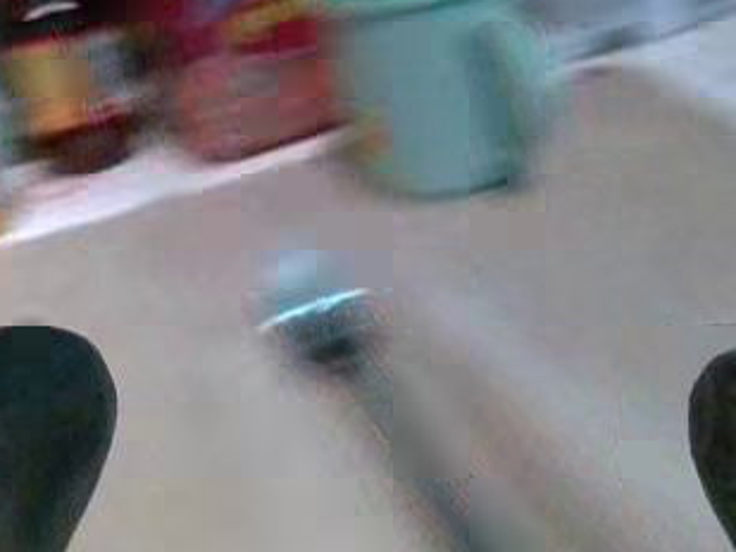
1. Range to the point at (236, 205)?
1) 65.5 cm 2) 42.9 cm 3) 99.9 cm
2
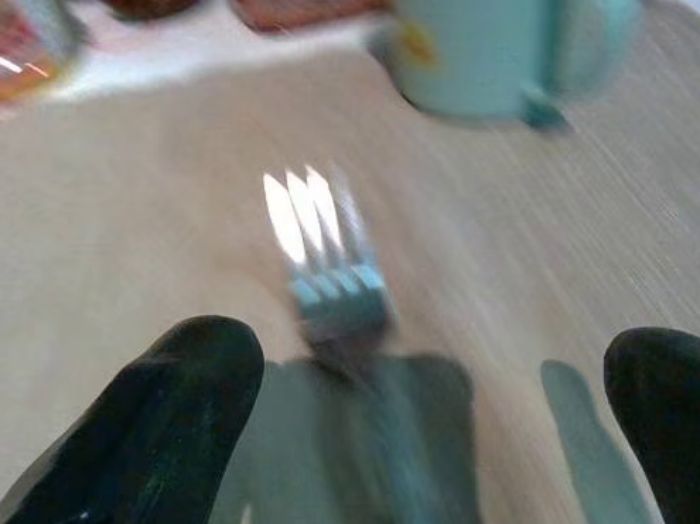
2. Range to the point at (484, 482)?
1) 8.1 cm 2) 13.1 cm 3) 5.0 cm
2
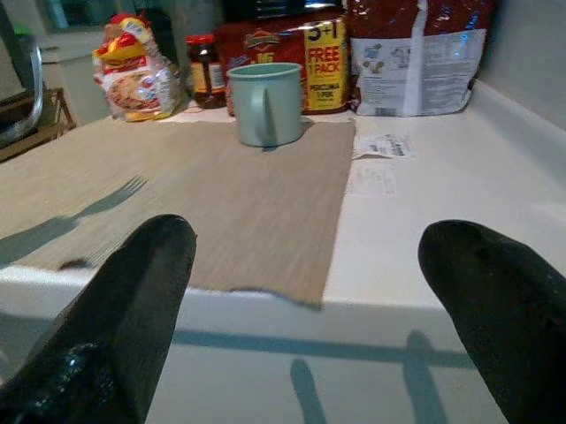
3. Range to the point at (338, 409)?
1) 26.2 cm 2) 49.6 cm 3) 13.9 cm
1
